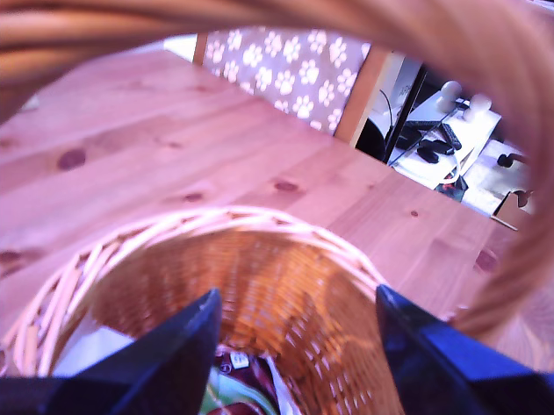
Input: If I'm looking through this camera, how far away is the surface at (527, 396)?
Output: 5.9 cm
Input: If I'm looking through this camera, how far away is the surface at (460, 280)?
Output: 39.2 cm
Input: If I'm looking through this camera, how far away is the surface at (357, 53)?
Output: 52.9 cm
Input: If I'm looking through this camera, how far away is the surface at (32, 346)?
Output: 14.9 cm
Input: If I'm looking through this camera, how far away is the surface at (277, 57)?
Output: 60.0 cm
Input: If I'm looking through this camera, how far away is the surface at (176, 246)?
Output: 21.2 cm
